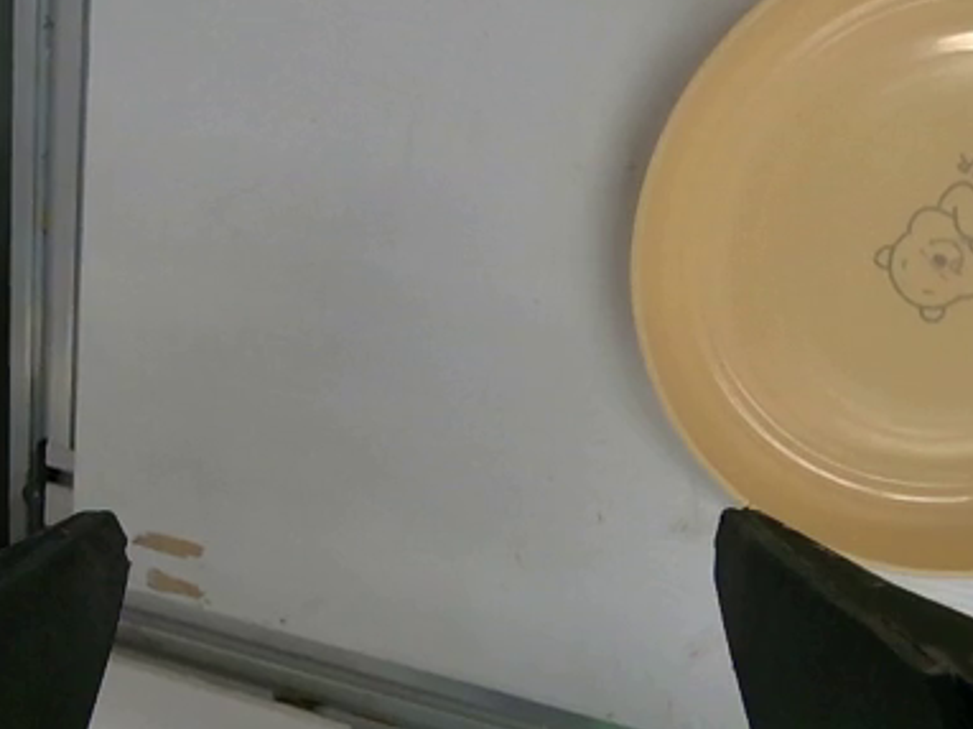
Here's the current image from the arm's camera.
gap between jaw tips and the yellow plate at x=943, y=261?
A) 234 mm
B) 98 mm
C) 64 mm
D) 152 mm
A) 234 mm
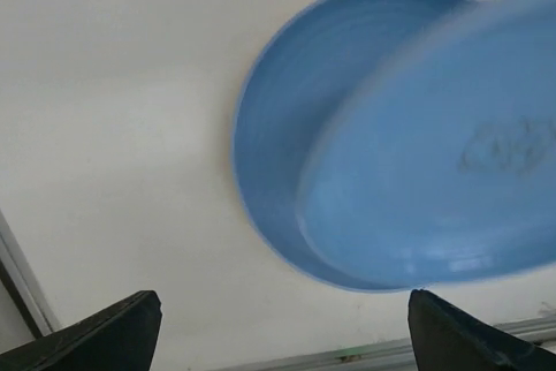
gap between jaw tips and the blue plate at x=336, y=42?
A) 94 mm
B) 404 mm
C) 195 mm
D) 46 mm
C) 195 mm
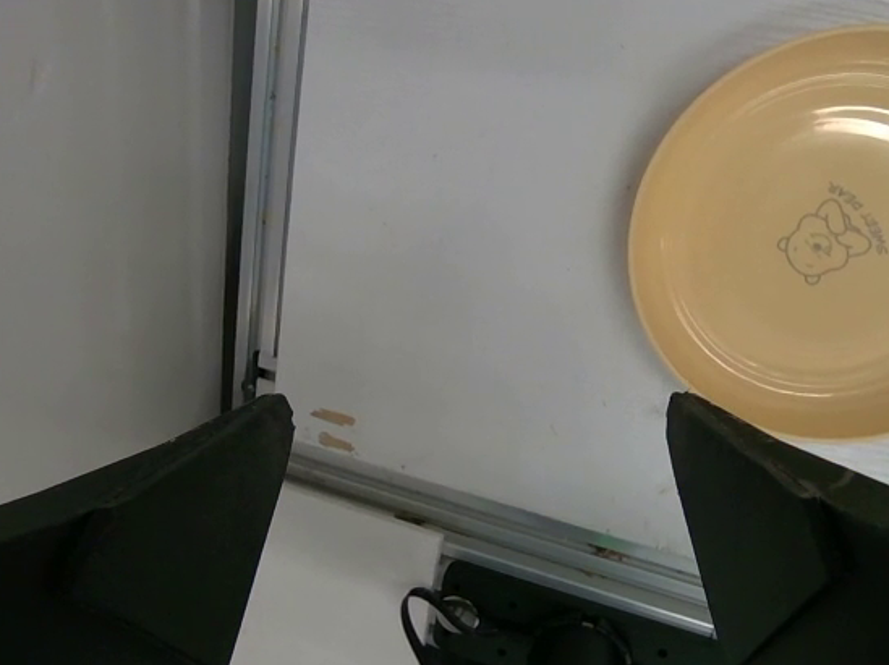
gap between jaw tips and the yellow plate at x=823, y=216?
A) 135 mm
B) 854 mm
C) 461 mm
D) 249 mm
D) 249 mm
